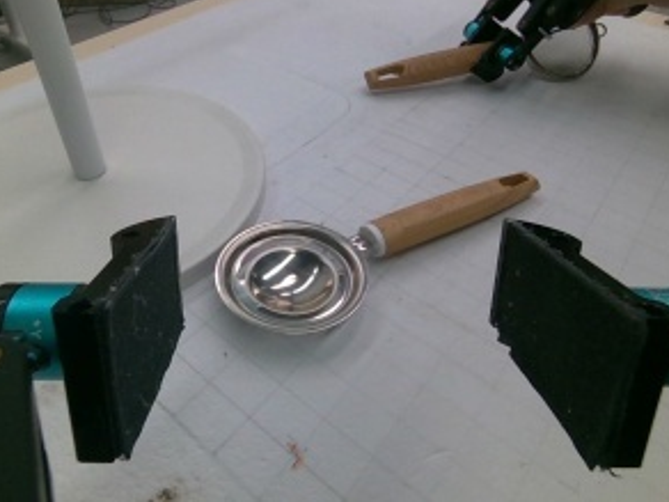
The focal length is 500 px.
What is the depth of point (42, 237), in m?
0.260
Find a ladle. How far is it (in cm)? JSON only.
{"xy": [289, 267], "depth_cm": 24.5}
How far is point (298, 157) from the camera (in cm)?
33.1
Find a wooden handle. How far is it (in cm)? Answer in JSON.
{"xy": [447, 63], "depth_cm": 38.7}
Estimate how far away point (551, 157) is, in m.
0.337
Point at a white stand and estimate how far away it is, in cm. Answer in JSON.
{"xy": [3, 221], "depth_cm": 26.9}
